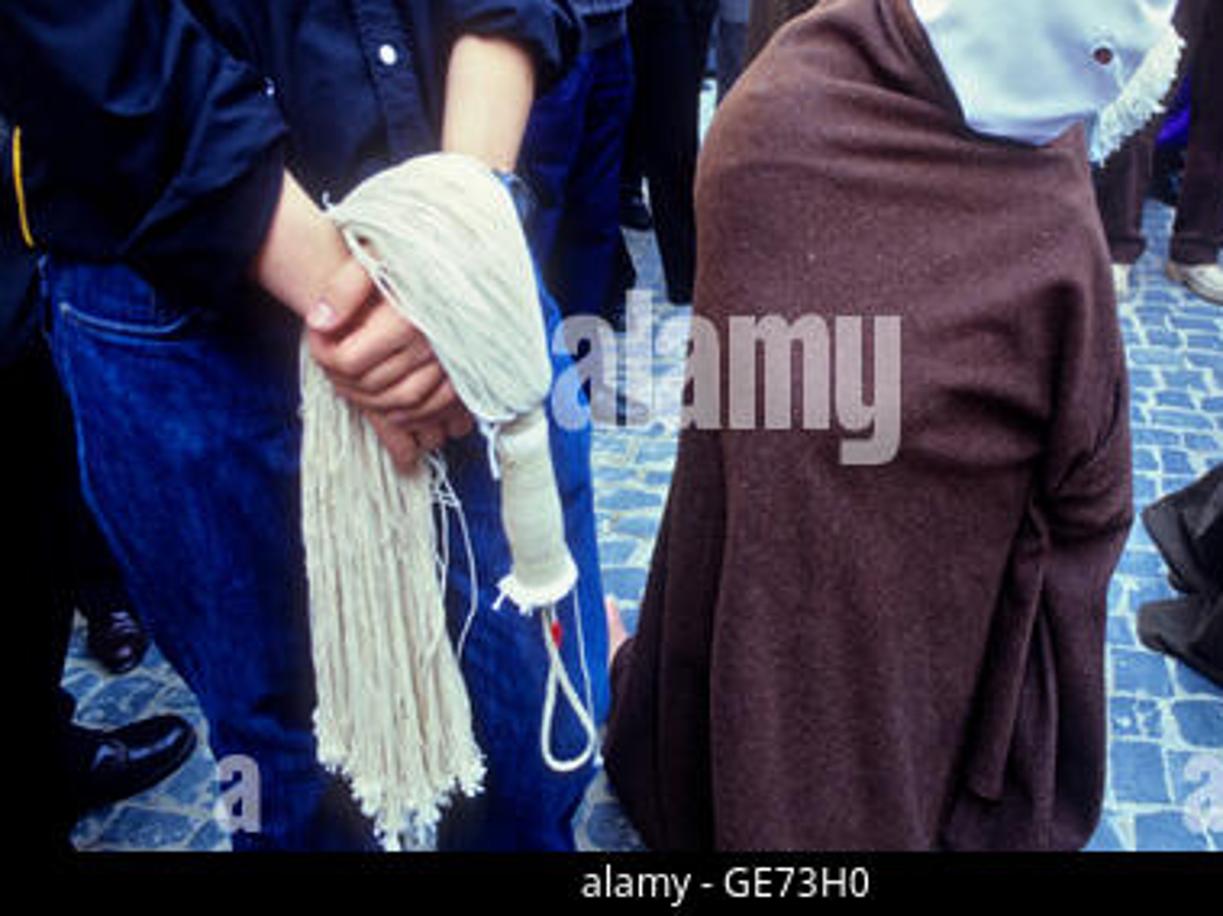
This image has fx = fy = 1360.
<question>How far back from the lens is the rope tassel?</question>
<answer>96.0 cm</answer>
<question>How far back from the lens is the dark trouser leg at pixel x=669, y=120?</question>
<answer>244.9 cm</answer>
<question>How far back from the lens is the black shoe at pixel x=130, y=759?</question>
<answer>152.6 cm</answer>
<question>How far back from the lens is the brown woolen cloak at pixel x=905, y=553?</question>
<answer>112.7 cm</answer>
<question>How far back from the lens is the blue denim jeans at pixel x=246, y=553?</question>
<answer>99.2 cm</answer>
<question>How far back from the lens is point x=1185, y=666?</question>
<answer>174.1 cm</answer>
